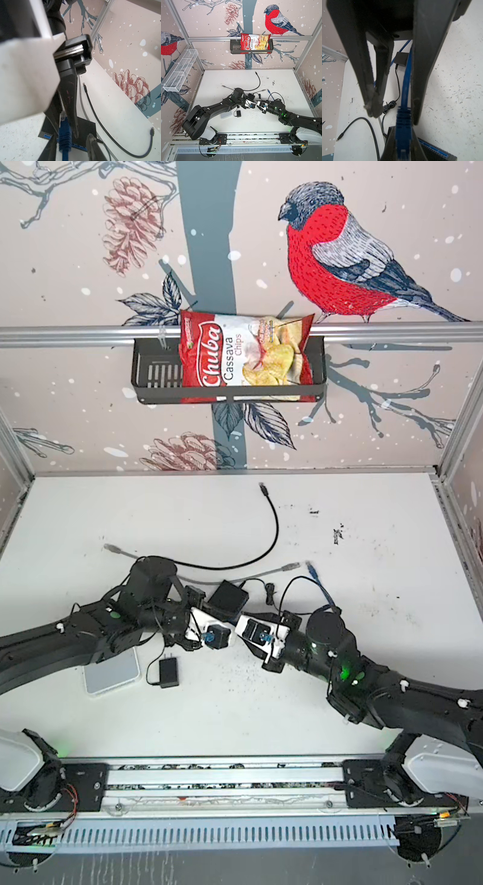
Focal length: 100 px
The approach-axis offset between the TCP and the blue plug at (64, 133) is 0.7 cm.
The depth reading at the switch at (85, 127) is 25.3 cm.
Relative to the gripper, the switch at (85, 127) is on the right.
